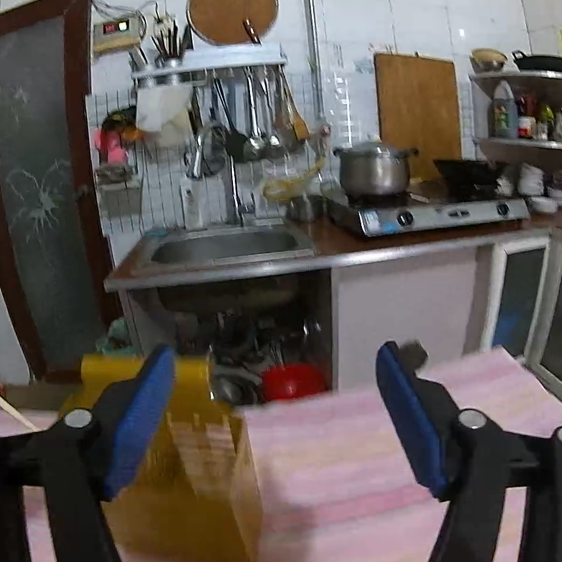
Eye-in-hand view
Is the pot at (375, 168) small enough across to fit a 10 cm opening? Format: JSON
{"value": false}
